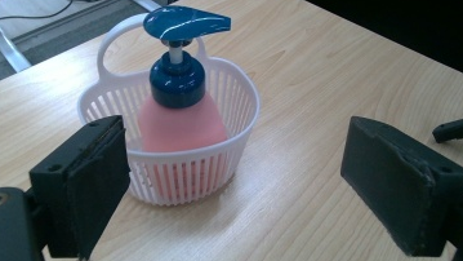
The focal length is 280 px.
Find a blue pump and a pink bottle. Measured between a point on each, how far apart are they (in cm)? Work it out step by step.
Blue pump: at (186, 22), depth ≈ 15.1 cm
Pink bottle: at (182, 119), depth ≈ 19.2 cm
Offset in the image plane ≈ 5.0 cm
Depth offset = 19.2 − 15.1 = 4.1 cm
Total distance = √(offset in the image plane² + depth offset²) = √(5.0² + 4.1²) = 6.5 cm
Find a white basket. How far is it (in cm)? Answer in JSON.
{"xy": [170, 168], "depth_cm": 20.5}
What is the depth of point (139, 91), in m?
0.253
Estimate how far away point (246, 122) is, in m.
0.241
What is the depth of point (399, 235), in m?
0.077
